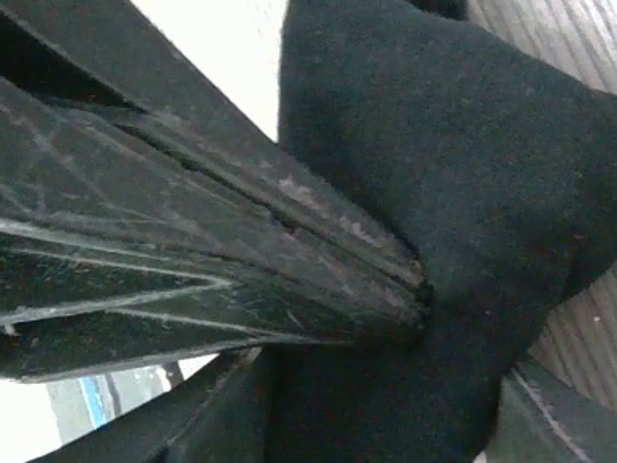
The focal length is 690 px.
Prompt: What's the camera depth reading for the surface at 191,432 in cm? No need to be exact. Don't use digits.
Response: nine centimetres

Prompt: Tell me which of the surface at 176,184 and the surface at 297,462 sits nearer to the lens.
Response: the surface at 176,184

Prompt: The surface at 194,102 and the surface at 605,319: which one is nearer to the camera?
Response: the surface at 194,102

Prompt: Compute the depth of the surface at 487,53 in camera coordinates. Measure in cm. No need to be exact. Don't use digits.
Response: eleven centimetres

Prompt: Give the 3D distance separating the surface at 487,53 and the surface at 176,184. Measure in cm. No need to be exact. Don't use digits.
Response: six centimetres

